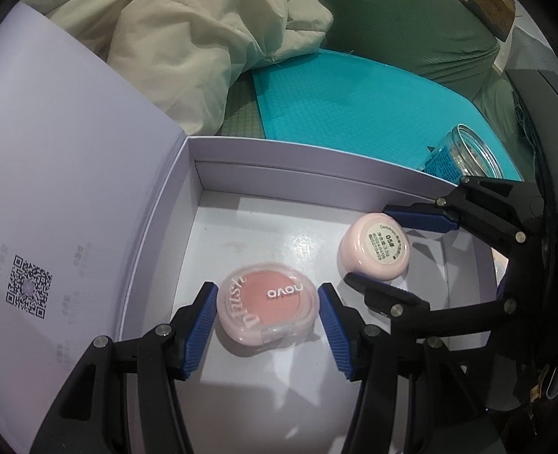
Q1. camera to the spot at pixel (x=250, y=362) distance pls
(in cm) A rough figure will do. Number only.
A1. 12

Q2. how far away is the spot at pixel (x=152, y=239) from the spot at pixel (x=338, y=239)
(in cm) A rough figure will do. Number only.
A2. 13

Q3. Which is nearest the camera out of the spot at pixel (x=152, y=239) and the spot at pixel (x=331, y=215)?
A3. spot at pixel (x=152, y=239)

Q4. Check: the spot at pixel (x=135, y=198) nearer than 5 cm to camera? True or false?
A4. False.

